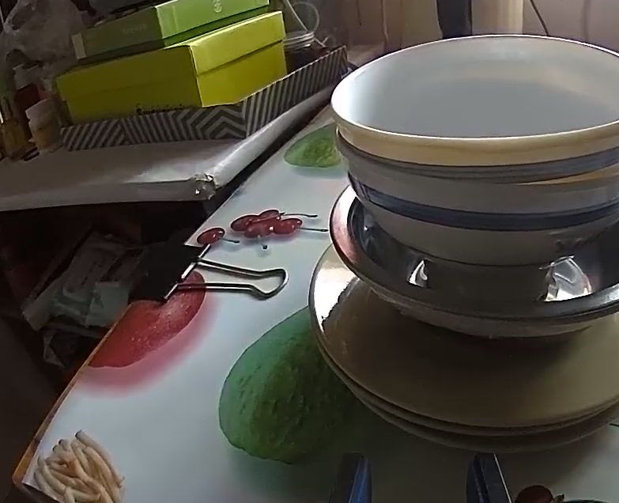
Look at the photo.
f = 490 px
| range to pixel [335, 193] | 32.6 cm |
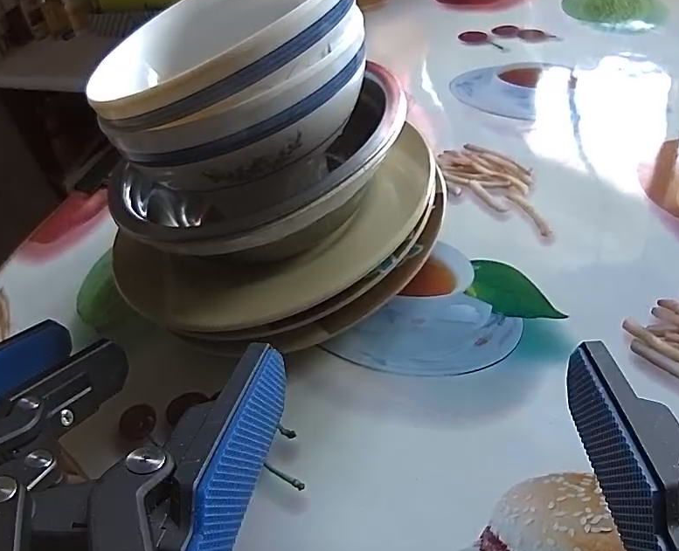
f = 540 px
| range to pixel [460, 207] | 23.7 cm |
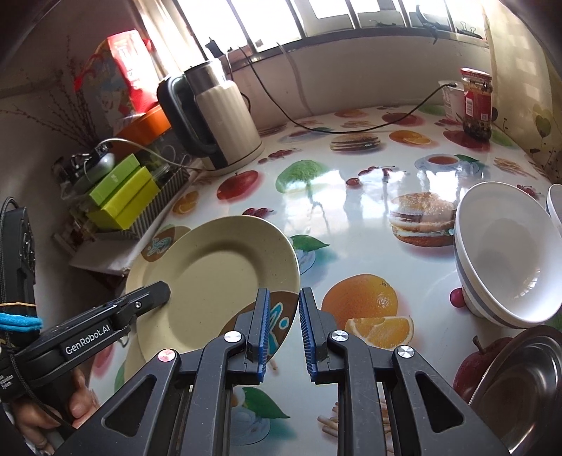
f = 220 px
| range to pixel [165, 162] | 50.9 cm |
